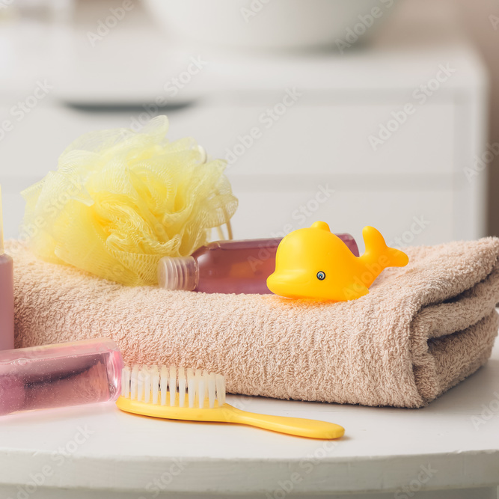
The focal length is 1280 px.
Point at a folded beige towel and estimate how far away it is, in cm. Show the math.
Position in the image: (283, 331)
Endpoints: (18, 320), (497, 331)
Span in pixels = √((497 − 18)² + (331 − 320)²) = 479 px
True span ≈ 30.5 cm
Depth = focal length × true span / span in pixels = 1280 × 30.5 / 479 = 81.5 cm
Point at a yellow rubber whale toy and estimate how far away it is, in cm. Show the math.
Position in the image: (329, 265)
Endpoints: (269, 275), (407, 257)
Span in pixels = √((407 − 269)² + (275 − 257)²) = 139 px
True span ≈ 9.0 cm
Depth = focal length × true span / span in pixels = 1280 × 9.0 / 139 = 82.9 cm
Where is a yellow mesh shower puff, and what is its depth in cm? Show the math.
Position in the image: (126, 203)
Endpoints: (23, 227), (227, 180)
Span in pixels = √((227 − 23)² + (227 − 180)²) = 209 px
True span ≈ 14.6 cm
Depth = focal length × true span / span in pixels = 1280 × 14.6 / 209 = 89.4 cm
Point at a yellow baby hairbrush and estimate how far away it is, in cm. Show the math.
Position in the image: (203, 402)
Endpoints: (123, 381), (343, 433)
Span in pixels = √((343 − 123)² + (433 − 381)²) = 226 px
True span ≈ 13.9 cm
Depth = focal length × true span / span in pixels = 1280 × 13.9 / 226 = 78.7 cm
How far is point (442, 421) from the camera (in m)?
0.783
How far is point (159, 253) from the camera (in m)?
0.893
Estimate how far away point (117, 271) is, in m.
0.893
